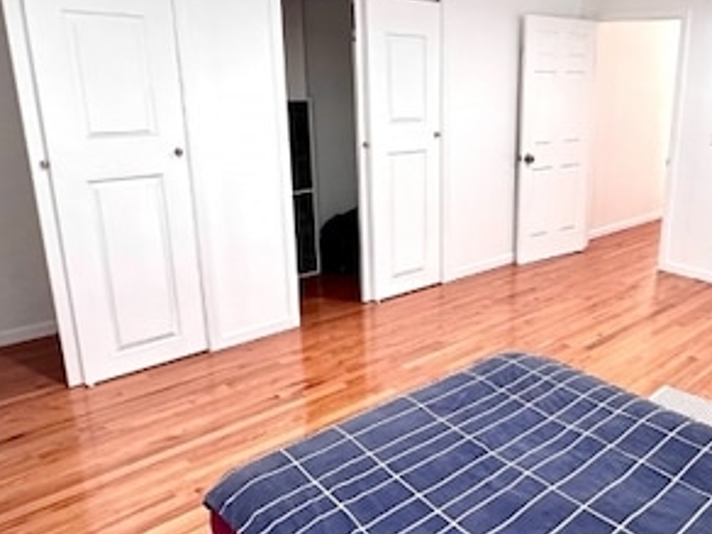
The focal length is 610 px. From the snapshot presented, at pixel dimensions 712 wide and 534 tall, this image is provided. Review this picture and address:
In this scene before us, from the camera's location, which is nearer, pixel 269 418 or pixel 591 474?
pixel 591 474

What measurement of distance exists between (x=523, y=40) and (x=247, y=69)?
2.12 metres

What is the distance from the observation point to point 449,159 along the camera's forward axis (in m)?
4.26

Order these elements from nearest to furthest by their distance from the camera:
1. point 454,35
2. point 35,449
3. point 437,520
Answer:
point 437,520, point 35,449, point 454,35

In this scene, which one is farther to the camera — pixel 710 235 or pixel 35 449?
pixel 710 235

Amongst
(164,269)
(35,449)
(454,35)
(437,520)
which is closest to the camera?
(437,520)

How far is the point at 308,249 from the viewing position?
15.5 feet

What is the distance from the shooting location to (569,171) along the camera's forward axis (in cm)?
480

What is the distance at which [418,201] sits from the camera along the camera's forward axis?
419 centimetres

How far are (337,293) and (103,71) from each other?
1.99m

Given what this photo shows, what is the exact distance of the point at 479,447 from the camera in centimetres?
172

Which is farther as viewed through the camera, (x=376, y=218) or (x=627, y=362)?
(x=376, y=218)

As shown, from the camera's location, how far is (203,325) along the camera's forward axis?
3.59 m

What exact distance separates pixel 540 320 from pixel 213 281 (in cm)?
190

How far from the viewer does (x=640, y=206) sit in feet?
19.0

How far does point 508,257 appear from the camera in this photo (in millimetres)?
4810

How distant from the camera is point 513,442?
5.69ft

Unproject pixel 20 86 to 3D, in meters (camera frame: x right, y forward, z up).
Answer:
(-1.34, 2.94, 0.78)

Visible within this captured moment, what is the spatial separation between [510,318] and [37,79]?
2675 mm

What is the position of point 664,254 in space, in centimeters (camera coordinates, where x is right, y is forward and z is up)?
(249, 445, 10)

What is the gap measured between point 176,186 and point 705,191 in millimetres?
3576

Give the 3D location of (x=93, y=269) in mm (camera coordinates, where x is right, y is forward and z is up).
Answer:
(-1159, 3243, 3)

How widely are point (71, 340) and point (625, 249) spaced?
4.11m
